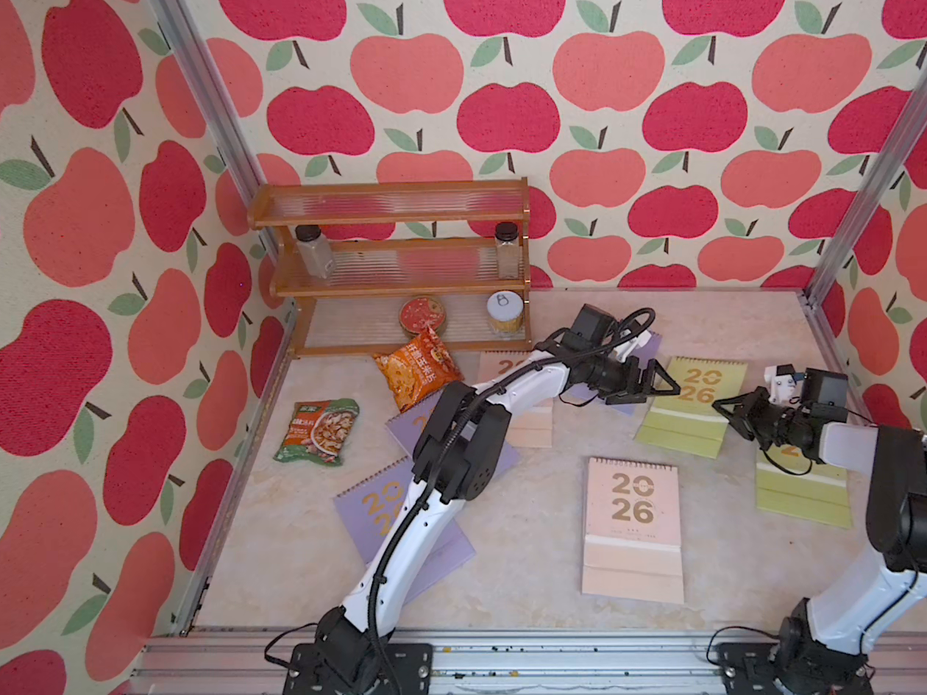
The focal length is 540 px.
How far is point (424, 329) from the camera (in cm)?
108.1
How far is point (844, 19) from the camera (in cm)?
84.3
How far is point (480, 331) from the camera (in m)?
1.160
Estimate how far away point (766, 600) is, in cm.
81.9
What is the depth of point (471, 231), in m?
1.156
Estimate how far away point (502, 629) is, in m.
0.799
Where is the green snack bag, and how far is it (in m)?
(321, 430), 0.980 m
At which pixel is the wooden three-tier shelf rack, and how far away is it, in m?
(363, 267), 1.169 m
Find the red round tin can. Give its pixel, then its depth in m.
(418, 312), 1.135 m
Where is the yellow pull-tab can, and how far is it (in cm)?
(504, 307), 111.7 cm
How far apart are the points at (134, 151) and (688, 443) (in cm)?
96.6
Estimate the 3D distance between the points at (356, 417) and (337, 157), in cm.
49.1
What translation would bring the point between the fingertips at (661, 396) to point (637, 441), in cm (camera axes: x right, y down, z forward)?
-4.0, 8.4, 1.5
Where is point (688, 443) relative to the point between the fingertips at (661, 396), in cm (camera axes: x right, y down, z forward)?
4.7, 8.4, -0.7
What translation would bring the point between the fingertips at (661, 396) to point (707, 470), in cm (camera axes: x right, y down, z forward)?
7.6, 12.8, -2.3
